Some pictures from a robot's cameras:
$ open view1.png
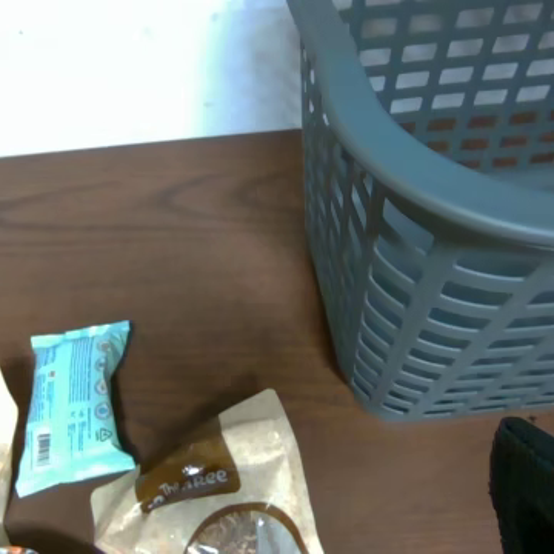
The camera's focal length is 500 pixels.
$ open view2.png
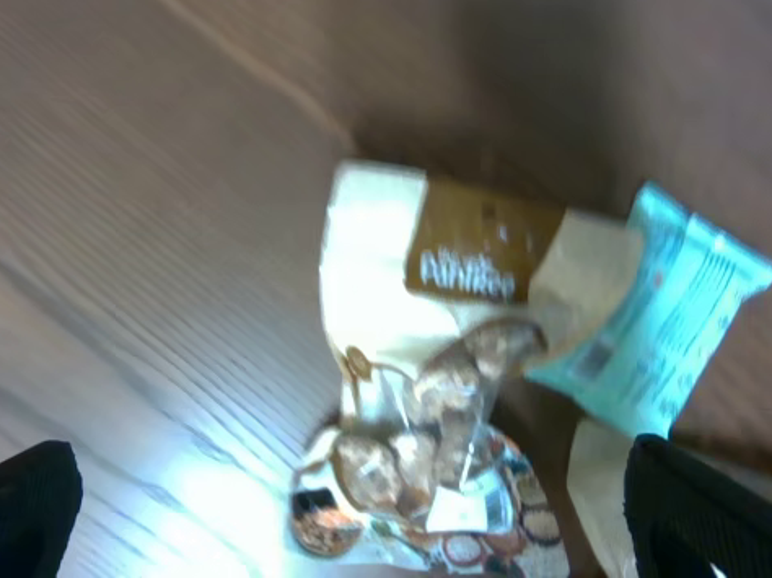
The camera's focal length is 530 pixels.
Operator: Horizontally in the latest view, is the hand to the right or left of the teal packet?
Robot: left
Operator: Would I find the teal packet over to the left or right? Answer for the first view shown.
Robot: left
